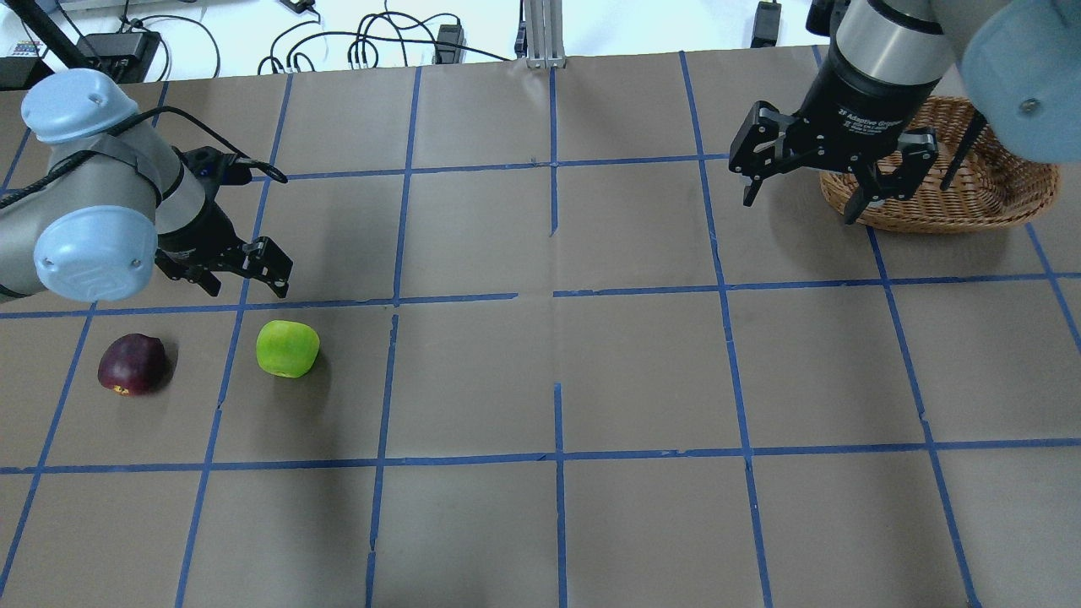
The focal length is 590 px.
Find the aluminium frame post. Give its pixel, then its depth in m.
(544, 19), 0.971 m
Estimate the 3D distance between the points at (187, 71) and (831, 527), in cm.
142.3
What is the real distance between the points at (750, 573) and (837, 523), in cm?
13.0
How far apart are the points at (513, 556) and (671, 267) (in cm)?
46.5
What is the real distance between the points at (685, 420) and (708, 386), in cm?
6.0
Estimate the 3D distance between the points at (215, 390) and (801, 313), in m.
0.853
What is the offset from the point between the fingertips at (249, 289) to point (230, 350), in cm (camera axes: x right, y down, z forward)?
-8.3, 8.8, 10.9
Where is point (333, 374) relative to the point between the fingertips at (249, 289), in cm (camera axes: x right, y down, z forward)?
7.6, 12.1, 9.1
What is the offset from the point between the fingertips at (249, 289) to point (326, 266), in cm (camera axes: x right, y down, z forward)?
3.7, -4.0, 16.9
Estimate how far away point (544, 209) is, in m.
0.944
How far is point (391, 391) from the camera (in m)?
0.836
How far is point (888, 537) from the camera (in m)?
0.723
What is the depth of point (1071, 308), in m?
0.833
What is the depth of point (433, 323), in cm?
87.2
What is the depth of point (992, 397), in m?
0.795
